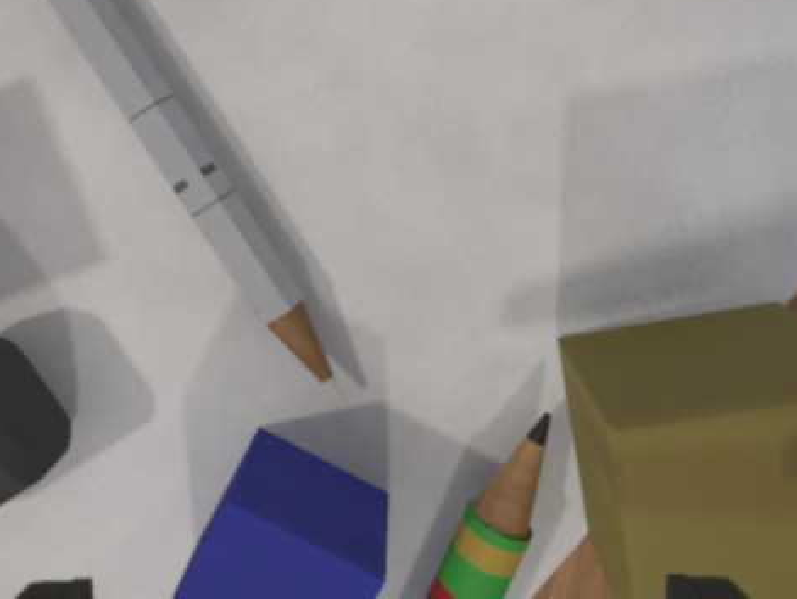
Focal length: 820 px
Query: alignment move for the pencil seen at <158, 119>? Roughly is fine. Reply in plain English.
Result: In the wrist camera view, aligning the jaws with the pencil seen at <158, 119> takes a move of 4 cm left and 5 cm up.
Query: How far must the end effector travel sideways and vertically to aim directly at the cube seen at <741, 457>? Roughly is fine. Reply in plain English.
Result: Pointing the fingers straight at the cube seen at <741, 457> calls for a shift of 6 cm right and 0 cm up.
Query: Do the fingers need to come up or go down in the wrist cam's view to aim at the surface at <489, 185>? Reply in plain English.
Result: Aiming the end effector at the surface at <489, 185> requires, in the camera image, a move up.
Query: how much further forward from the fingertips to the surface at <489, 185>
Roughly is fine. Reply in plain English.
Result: The remaining forward travel before the fingers are even with the surface at <489, 185> is 7 cm.
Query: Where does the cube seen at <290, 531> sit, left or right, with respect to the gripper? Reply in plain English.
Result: To bring the tool in line with the cube seen at <290, 531>, nudge it left.
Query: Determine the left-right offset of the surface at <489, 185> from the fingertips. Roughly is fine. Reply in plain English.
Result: The side-to-side move that centers the gripper on the surface at <489, 185> is 2 cm right.
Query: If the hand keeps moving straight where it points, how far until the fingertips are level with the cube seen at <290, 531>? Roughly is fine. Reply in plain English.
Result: The cube seen at <290, 531> lies ahead of the gripper tips, along the gripper axis, by 4 cm.
